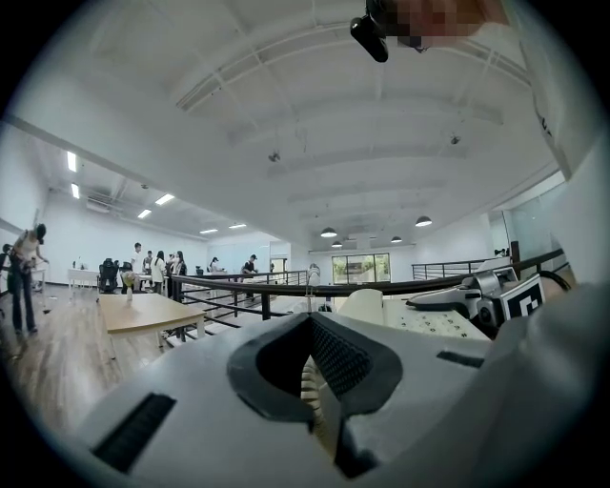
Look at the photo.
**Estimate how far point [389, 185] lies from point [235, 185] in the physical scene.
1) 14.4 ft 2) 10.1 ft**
1

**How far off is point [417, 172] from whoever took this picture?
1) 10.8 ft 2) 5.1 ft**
1

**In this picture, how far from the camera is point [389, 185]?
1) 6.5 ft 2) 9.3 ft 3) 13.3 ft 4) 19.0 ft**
3

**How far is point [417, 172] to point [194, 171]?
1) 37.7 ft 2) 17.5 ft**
2

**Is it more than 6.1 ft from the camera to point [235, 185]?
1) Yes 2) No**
1

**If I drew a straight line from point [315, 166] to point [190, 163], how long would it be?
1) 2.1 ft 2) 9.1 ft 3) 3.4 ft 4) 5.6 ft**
2

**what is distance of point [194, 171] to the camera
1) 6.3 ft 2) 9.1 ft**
1

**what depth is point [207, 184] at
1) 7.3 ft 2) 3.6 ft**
1

